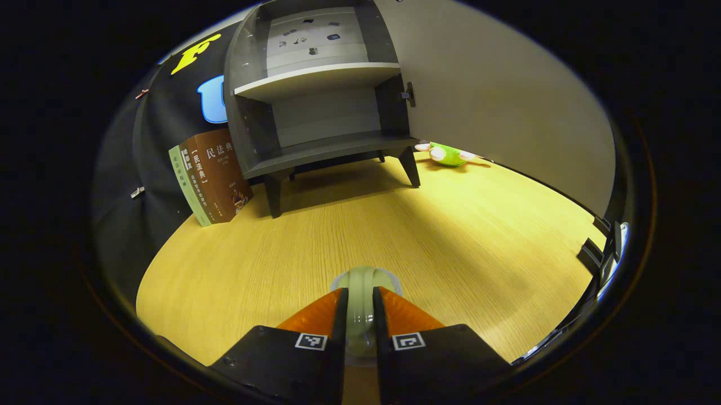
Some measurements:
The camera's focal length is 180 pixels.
Which sits in front relative to the camera, the cabinet located at (321, 101) or the surface at (212, 242)?

surface at (212, 242)

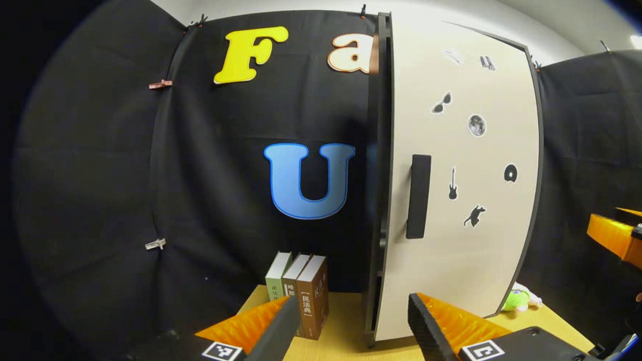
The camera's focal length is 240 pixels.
Which sits in front relative to the camera, the dark handle located at (419, 195) or the green plush toy located at (517, 300)?

dark handle

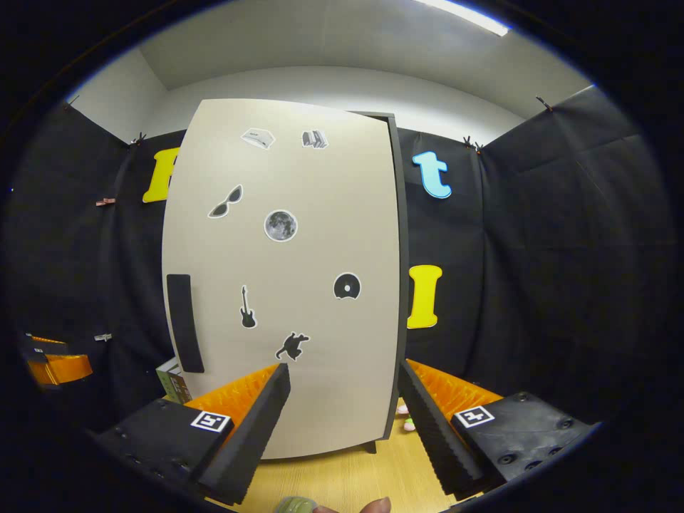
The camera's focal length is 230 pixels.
Which sits in front relative to the camera, the surface at (402, 192) or the surface at (484, 167)?

surface at (402, 192)

